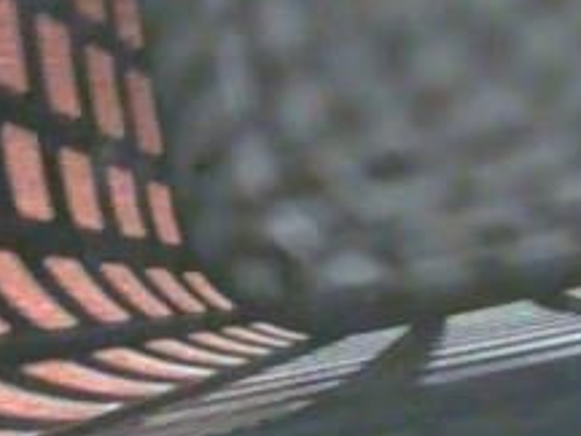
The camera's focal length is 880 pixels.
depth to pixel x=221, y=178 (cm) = 30
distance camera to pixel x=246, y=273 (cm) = 29
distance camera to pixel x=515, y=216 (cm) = 28
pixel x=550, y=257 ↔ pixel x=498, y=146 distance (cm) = 4
